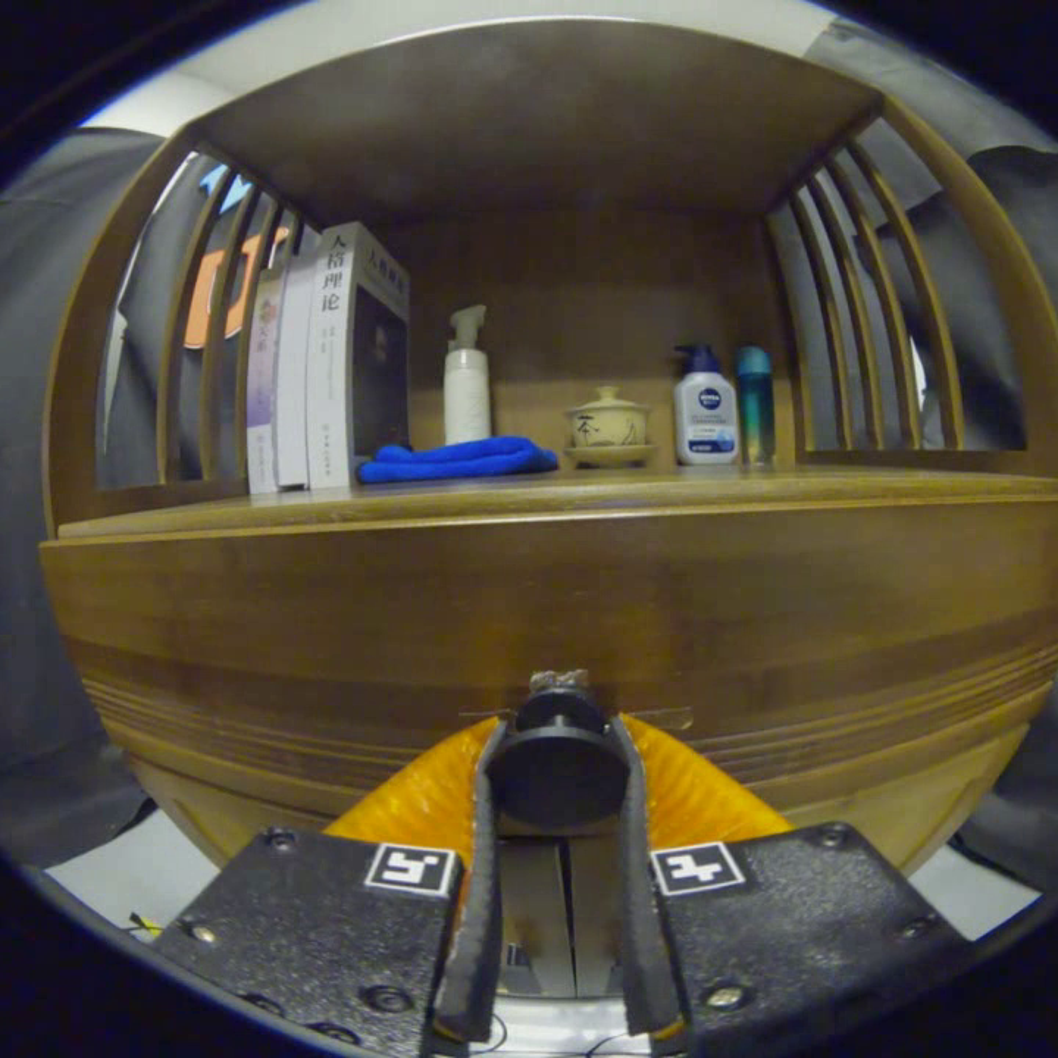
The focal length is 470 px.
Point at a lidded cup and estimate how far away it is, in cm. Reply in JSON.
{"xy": [607, 425], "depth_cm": 40.7}
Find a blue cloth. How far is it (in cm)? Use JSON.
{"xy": [457, 459], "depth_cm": 35.2}
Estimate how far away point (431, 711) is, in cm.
15.6
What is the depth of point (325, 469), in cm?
33.9
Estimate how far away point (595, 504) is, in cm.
15.1
